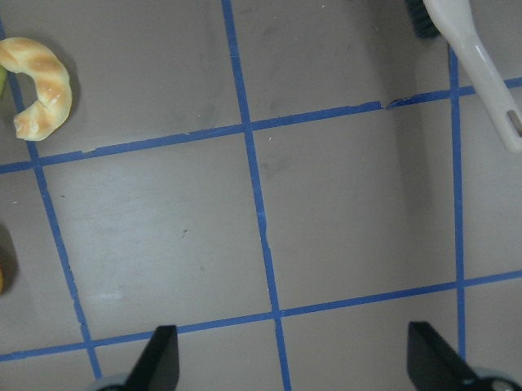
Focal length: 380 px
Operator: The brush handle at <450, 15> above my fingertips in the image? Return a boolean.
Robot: True
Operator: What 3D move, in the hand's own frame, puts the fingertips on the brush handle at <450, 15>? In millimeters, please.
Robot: right by 167, up by 211, forward by 217
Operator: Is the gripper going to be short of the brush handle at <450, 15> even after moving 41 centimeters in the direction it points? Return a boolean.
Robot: False
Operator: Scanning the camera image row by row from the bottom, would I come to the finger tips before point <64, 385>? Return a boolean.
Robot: False
